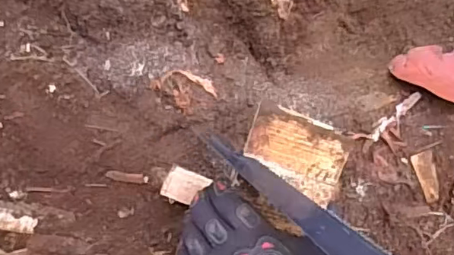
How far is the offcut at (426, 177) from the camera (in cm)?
58.7
